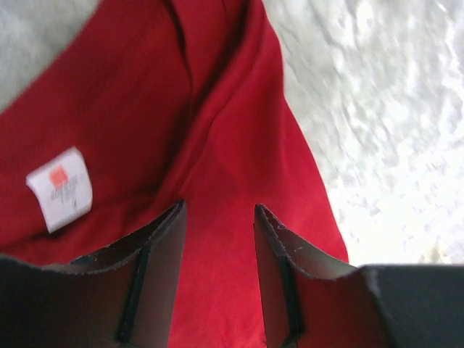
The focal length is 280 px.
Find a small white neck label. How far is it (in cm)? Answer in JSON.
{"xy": [60, 184], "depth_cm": 12.2}
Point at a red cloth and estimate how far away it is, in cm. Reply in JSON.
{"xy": [164, 92], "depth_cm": 12.8}
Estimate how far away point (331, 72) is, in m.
0.166
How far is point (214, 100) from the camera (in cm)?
13.6
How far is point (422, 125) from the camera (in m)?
0.246
